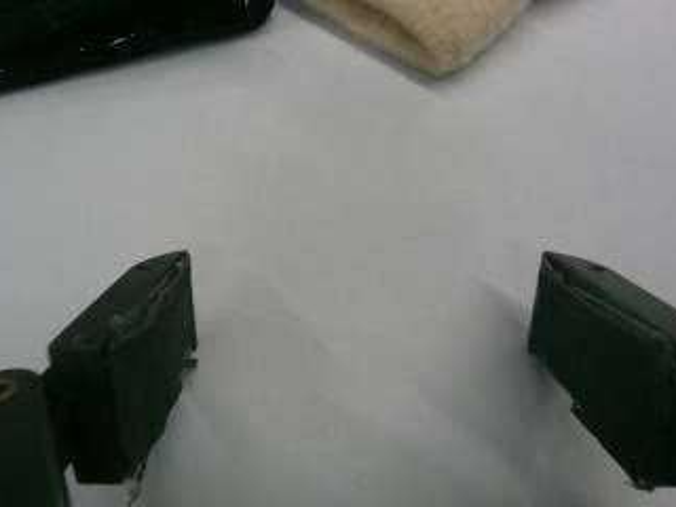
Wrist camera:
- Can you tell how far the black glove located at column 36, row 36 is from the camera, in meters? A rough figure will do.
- About 0.13m.
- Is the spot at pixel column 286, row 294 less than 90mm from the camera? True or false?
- false
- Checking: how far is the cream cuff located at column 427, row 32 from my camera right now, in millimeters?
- Approximately 136mm.
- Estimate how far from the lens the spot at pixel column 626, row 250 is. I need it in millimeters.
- Somewhere near 119mm.
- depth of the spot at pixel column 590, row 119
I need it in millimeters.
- It's roughly 141mm from the lens.
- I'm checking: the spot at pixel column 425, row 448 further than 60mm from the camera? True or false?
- true
